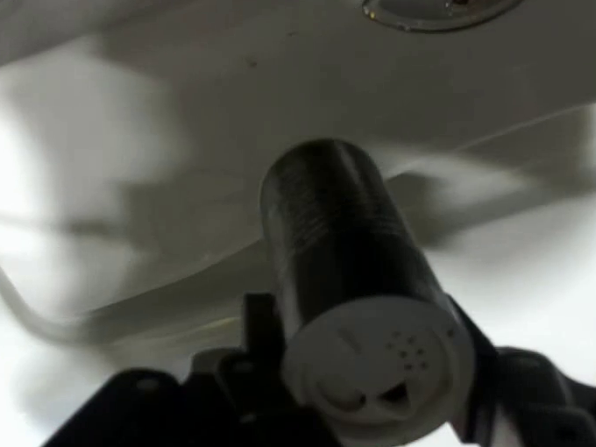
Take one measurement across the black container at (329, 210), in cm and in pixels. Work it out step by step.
True span ≈ 3.5 cm
Edge pixels: (267, 250), (404, 221)
Apparent span = √((404 - 267)² + (250 - 221)²) = 140 px
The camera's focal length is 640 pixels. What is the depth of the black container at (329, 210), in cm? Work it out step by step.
Distance from the camera = focal length × true span / apparent span = 640 × 3.5 / 140 = 16.0 cm
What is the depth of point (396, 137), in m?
0.307
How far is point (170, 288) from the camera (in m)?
0.331
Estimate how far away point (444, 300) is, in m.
0.133
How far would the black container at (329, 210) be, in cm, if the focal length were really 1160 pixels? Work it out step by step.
Distance from the camera = focal length × true span / apparent span = 1160 × 3.5 / 140 = 29.0 cm
